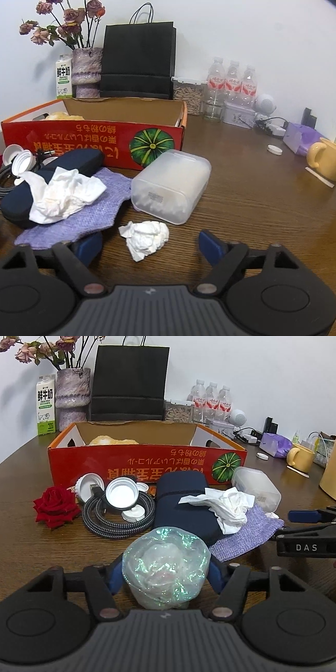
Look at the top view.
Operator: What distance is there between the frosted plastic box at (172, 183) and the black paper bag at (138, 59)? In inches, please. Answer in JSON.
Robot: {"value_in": 22}
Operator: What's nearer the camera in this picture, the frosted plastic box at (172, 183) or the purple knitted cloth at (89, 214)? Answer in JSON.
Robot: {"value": "purple knitted cloth"}
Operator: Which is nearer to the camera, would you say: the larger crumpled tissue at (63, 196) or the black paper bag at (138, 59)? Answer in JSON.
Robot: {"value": "larger crumpled tissue"}
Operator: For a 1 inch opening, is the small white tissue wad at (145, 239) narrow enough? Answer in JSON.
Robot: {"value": false}
